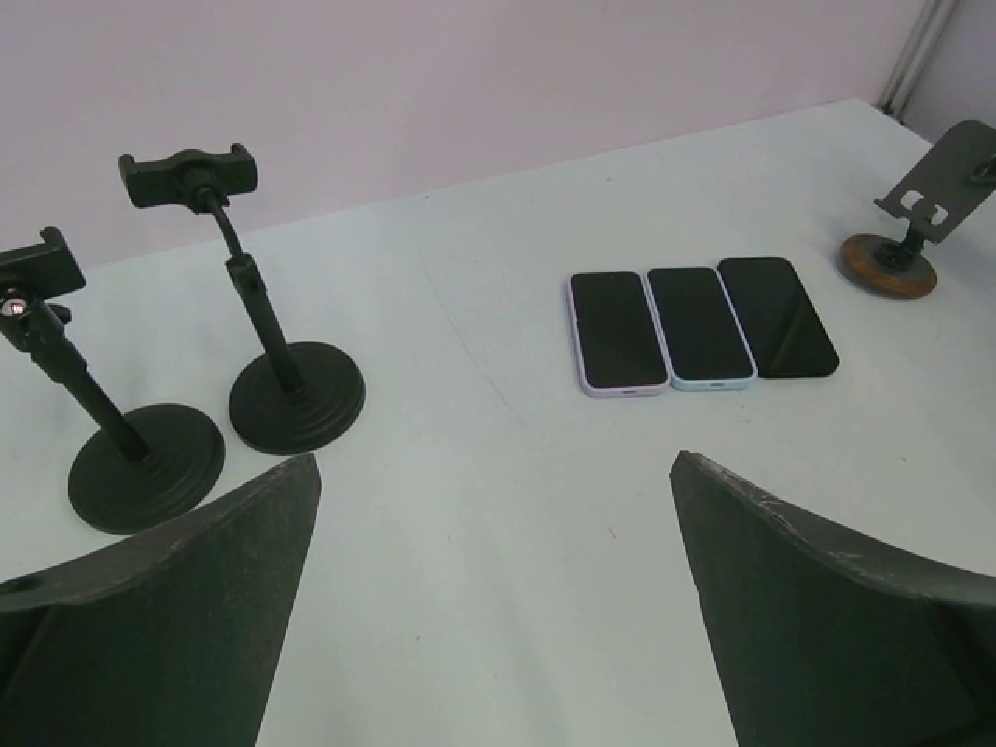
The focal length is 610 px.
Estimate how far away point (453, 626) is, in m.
0.400
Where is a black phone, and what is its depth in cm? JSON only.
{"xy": [789, 343], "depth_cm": 54.6}
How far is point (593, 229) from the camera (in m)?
0.662
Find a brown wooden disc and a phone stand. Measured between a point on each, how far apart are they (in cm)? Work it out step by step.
Brown wooden disc: pixel (900, 284), depth ≈ 58.9 cm
Phone stand: pixel (296, 400), depth ≈ 49.7 cm
Difference across the image ≈ 56.8 cm
Depth difference = 58.9 - 49.7 = 9.2 cm
Distance = √(difference across the image² + depth difference²) = √(56.8² + 9.2²) = 57.5 cm
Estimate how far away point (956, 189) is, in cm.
54.1
